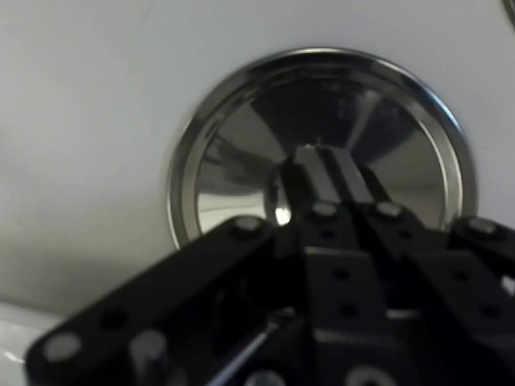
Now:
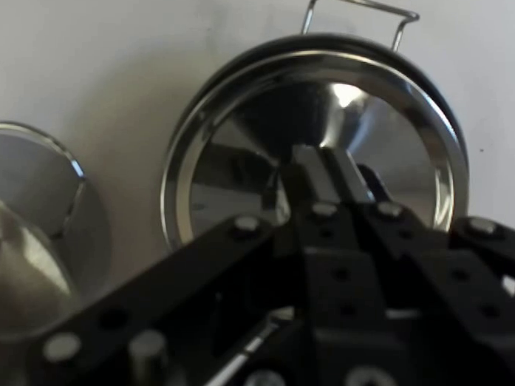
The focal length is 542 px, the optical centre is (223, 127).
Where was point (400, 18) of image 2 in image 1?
out of view
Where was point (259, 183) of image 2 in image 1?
moved
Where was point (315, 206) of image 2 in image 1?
on the gripper
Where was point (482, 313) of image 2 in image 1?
on the gripper
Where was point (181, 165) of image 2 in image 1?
moved
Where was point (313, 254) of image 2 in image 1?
on the gripper
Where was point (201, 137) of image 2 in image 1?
moved
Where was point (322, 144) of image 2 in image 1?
moved
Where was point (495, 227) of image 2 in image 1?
on the gripper
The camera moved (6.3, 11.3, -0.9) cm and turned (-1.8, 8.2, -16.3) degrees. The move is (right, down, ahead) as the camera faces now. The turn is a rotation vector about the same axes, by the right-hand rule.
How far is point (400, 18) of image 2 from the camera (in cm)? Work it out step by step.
In image 1: out of view, so can't triangulate
Depth by eye: about 20.5 cm
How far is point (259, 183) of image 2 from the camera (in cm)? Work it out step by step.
In image 1: it moved, so can't triangulate
Depth by eye: about 18.5 cm
